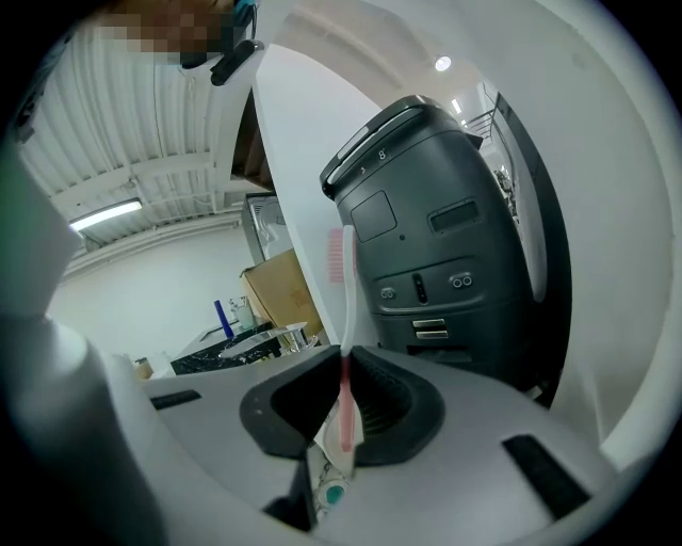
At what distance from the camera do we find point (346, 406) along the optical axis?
102 millimetres

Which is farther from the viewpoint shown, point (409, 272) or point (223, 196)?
point (223, 196)

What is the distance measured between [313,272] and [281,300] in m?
0.213

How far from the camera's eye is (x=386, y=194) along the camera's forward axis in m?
0.442

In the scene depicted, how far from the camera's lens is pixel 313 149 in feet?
2.818

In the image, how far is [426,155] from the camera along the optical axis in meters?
0.336

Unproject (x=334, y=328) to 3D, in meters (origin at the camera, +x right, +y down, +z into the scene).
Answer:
(-0.050, 0.281, 0.714)

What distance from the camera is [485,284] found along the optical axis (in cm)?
31.9

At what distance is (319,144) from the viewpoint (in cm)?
89.5

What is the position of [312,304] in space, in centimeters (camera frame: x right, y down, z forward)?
(-16.7, 18.9, 81.5)

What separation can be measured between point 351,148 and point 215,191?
2623 millimetres

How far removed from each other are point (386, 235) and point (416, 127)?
0.320 metres

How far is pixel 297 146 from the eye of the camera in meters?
0.790

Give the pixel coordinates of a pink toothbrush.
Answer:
[350, 304]

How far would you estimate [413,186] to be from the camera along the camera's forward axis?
0.379 meters

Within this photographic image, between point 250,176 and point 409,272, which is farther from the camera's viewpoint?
point 250,176

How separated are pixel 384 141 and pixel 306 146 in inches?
26.48

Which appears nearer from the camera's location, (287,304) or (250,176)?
(287,304)
